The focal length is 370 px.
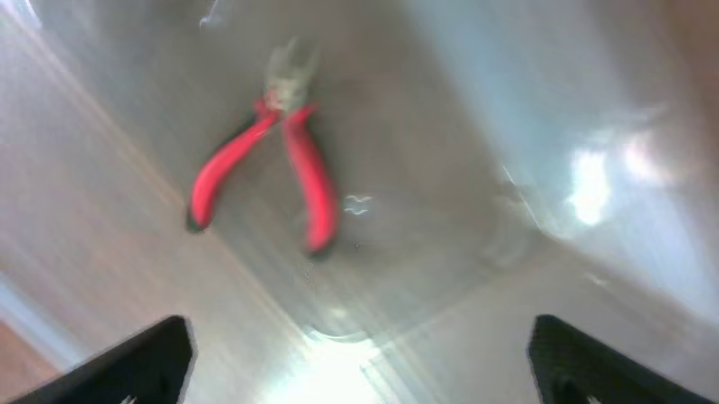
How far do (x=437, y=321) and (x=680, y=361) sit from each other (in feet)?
0.56

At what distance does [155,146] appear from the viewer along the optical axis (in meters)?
0.20

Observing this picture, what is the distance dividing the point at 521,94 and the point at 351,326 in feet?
0.56

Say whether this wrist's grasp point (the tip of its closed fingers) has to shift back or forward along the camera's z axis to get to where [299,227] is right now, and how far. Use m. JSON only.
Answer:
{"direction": "forward", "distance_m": 0.119}

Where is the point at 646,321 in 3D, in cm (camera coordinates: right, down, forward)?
(19.0, 7.9, 23.6)

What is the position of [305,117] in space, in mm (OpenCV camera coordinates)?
(-28, -45, 198)

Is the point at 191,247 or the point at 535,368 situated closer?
the point at 535,368

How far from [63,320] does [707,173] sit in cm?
40.0

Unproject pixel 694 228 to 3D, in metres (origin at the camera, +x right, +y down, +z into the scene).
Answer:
(0.207, 0.017, 0.220)

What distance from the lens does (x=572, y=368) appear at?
0.08m

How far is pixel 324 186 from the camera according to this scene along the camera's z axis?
0.21m

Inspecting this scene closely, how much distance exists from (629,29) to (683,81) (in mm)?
44

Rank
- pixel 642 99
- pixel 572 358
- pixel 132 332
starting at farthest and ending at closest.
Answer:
pixel 132 332
pixel 642 99
pixel 572 358

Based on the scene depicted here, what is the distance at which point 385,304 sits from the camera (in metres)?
0.23

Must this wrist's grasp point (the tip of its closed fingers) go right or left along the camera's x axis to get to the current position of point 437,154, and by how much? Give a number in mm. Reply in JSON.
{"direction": "right", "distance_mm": 46}

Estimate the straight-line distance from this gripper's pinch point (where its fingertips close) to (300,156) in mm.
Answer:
127

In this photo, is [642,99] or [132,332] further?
[132,332]

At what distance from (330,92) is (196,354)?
18.5 centimetres

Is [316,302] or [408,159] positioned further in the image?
[316,302]

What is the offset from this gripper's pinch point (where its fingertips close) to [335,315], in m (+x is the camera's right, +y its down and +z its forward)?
(-0.013, 0.038, 0.134)

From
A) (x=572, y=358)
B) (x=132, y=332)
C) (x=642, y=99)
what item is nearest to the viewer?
(x=572, y=358)

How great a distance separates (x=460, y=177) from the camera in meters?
0.21

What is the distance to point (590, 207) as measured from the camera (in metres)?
0.21

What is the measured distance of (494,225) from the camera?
217 mm

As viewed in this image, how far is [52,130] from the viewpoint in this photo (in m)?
0.20

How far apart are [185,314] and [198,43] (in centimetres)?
16.0

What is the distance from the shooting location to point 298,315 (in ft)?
0.75
